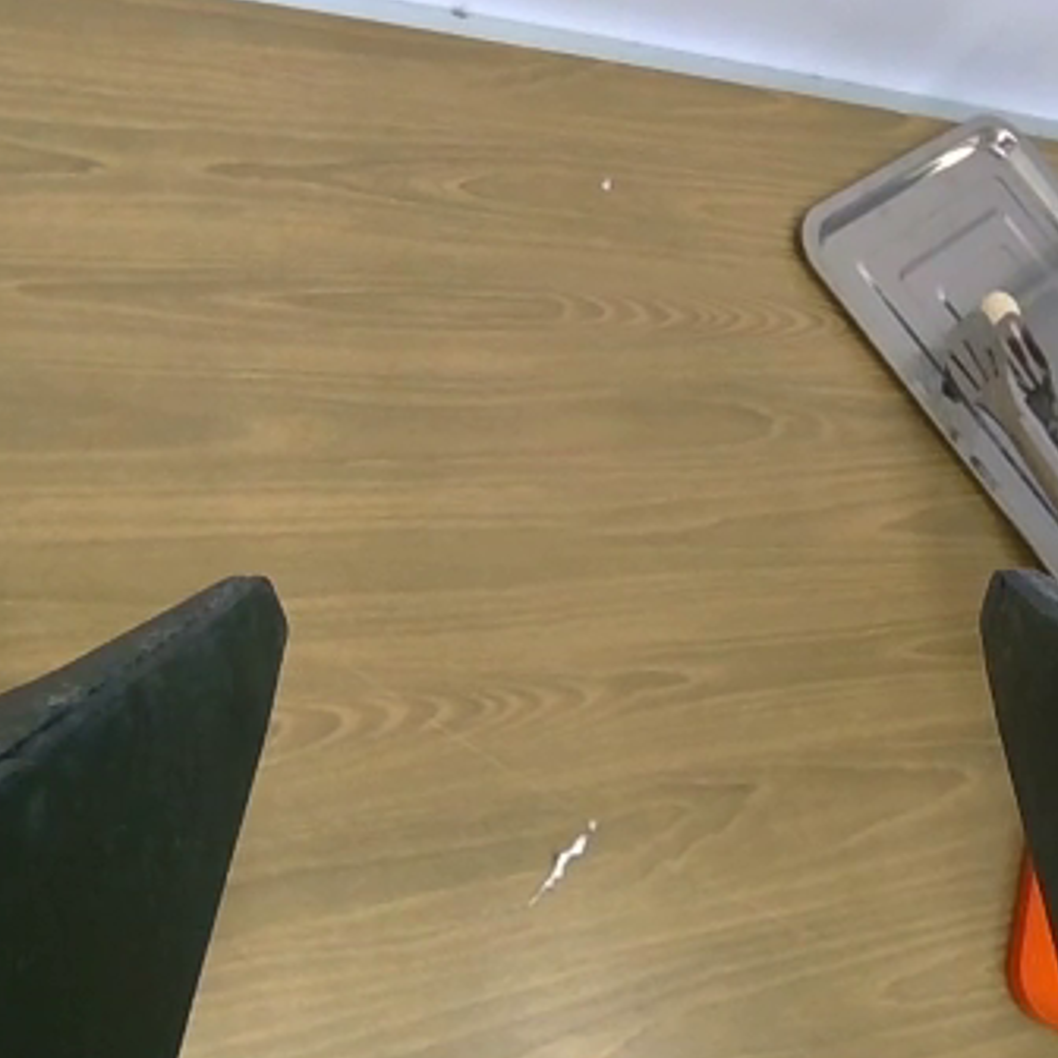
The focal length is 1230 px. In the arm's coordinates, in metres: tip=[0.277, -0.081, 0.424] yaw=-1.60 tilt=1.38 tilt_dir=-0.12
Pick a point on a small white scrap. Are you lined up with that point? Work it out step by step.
Small white scrap: pixel (562, 861)
Going straight down, the gripper lands at: (227, 936)
Offset right in the picture ≈ 0.140 m
Offset up in the picture ≈ 0.037 m
Picture right, in the arm's axes = (cos(yaw), sin(yaw)) = (cos(-1.60), sin(-1.60)) = (-0.029, -1.000)
Picture up, in the arm's axes = (-sin(yaw), cos(yaw)) = (1.000, -0.029)
Move = offset right × picture right + offset up × picture up = 0.140 × (-0.029, -1.000) + 0.037 × (1.000, -0.029) = (0.033, -0.141) m
Goal = tip + move = (0.277, -0.081) + (0.033, -0.141) = (0.310, -0.222) m
Length of the move = √(0.033² + (-0.141)²) = 0.145 m
Lined up (within 0.02 m)? 0.145 ≥ 0.02, so no
